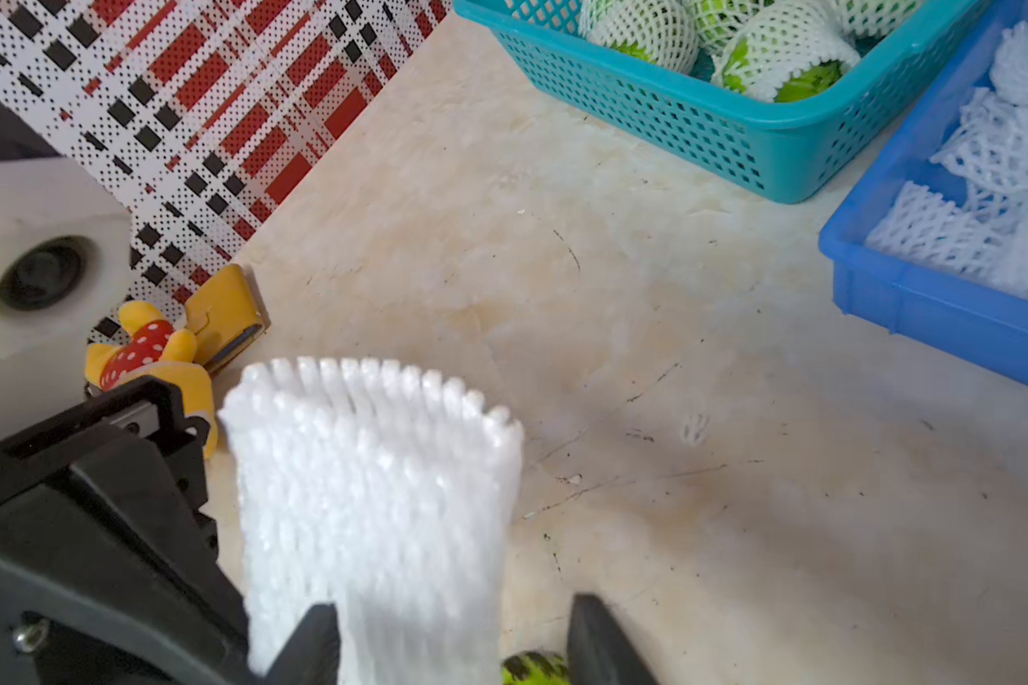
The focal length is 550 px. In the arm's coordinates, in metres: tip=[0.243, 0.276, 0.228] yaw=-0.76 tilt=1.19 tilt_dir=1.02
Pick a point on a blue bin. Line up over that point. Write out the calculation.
Blue bin: at (1003, 327)
Spot straight below the gripper: (478, 656)
Error right in the image ≈ 0.174 m
Error up in the image ≈ 0.124 m
Image right, in the arm's axes = (cos(yaw), sin(yaw)) = (cos(-0.76), sin(-0.76)) = (0.725, -0.689)
Image up, in the arm's axes = (-sin(yaw), cos(yaw)) = (0.689, 0.725)
Move = error right · image right + error up · image up = 0.174 · (0.725, -0.689) + 0.124 · (0.689, 0.725) = (0.212, -0.030) m
New position = tip + move = (0.243, 0.276) + (0.212, -0.030) = (0.455, 0.246) m
Distance to move = √(0.212² + (-0.030)²) = 0.214 m
Lined up to begin with (within 0.02 m)? 0.214 ≥ 0.02, so no
